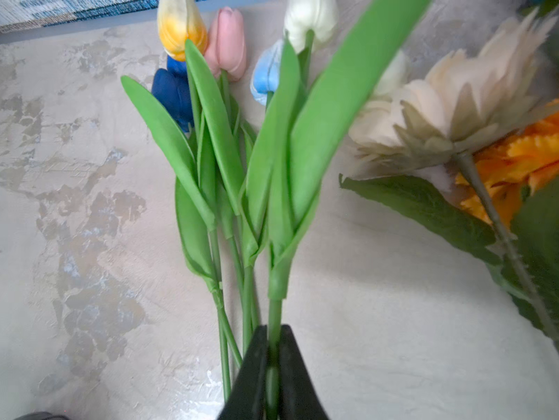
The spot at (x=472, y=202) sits 139 mm from the camera.
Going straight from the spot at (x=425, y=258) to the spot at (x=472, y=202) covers 40 mm.
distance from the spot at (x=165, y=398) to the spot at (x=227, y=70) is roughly 235 mm
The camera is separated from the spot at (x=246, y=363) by 73 mm.
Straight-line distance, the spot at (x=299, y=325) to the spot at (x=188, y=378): 89 mm.
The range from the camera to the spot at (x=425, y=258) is 151 mm.
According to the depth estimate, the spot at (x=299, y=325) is 159 mm from the camera.
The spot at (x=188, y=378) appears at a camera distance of 169 mm.
